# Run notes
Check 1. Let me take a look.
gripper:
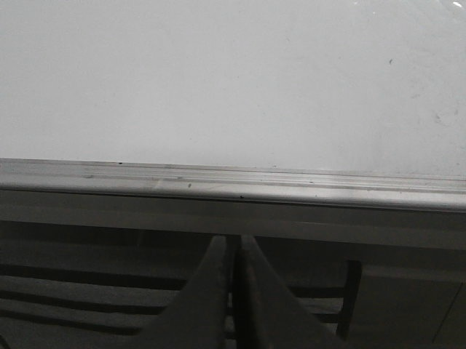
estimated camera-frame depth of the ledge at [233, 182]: 226 millimetres
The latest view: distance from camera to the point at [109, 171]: 237 millimetres
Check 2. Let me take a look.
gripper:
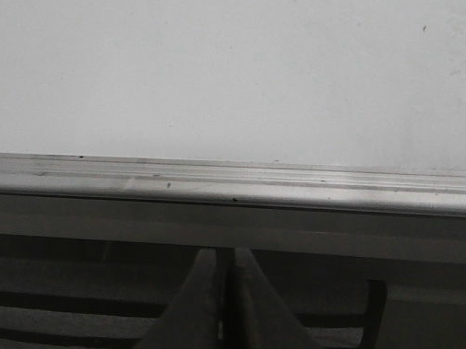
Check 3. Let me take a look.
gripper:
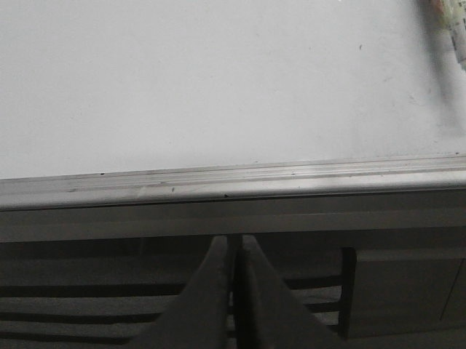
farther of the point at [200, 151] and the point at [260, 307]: the point at [200, 151]
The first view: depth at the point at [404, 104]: 213 millimetres
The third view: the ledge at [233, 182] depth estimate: 225 millimetres
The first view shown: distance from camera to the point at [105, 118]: 238 millimetres
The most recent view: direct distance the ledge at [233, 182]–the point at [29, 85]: 151 millimetres
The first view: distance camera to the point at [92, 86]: 240 millimetres
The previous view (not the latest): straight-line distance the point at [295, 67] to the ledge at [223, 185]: 68 millimetres
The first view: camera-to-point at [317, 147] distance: 219 millimetres
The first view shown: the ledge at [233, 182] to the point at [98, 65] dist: 119 millimetres
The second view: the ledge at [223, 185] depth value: 225 millimetres
